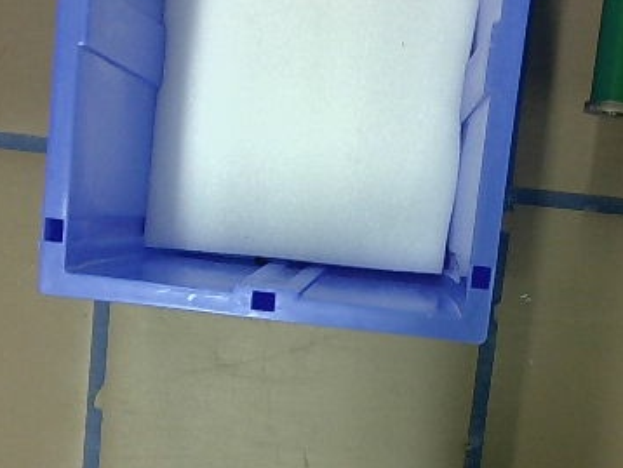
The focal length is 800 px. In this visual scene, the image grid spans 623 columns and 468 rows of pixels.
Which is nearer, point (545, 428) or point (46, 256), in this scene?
point (46, 256)

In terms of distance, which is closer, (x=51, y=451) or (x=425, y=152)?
(x=425, y=152)

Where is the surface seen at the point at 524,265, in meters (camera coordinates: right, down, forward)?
(0.131, 0.019, 0.486)

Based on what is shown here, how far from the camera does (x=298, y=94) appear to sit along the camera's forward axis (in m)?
0.47

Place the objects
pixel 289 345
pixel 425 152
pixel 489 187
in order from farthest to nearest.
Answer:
pixel 289 345 → pixel 425 152 → pixel 489 187

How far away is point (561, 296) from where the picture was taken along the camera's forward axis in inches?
19.07

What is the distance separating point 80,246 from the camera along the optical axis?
1.274ft

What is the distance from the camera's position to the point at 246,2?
468mm

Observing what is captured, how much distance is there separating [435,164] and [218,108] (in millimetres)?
127

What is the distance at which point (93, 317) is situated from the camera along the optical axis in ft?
1.69

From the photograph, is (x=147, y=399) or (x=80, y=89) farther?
(x=147, y=399)

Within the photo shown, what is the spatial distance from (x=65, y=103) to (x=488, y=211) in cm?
19.2

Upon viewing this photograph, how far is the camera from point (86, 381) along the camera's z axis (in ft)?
1.70

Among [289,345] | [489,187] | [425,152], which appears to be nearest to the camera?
[489,187]

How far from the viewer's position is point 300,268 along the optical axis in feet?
1.50

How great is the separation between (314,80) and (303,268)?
0.11 metres

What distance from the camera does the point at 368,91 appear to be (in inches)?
18.19

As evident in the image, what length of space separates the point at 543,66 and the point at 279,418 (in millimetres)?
270

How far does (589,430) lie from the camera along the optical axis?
48.5 centimetres

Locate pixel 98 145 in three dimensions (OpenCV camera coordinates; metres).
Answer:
(-0.101, -0.042, 0.401)

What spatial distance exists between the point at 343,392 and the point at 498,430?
101 mm

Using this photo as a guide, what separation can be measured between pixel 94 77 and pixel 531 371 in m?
0.30

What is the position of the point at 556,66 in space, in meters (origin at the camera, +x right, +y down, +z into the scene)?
(0.146, -0.100, 0.480)
